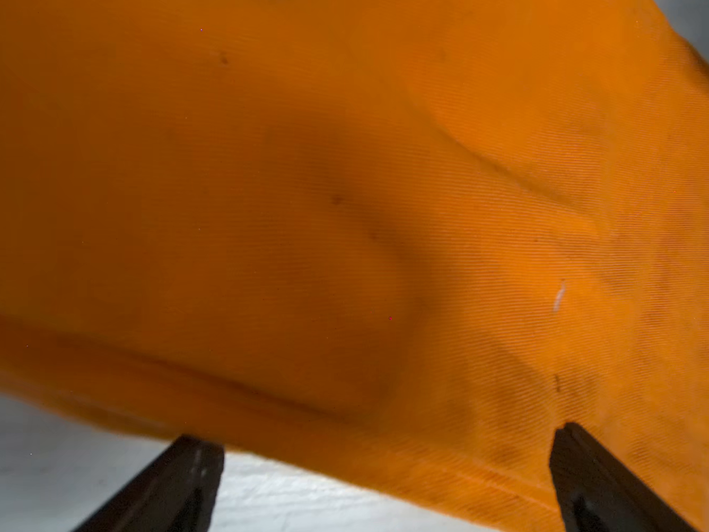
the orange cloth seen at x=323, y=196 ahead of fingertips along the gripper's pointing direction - 45 millimeters
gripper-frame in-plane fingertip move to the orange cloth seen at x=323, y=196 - Left 21 millimeters; up 47 millimeters
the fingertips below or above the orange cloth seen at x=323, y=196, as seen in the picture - Below
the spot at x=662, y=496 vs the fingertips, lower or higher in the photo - Lower
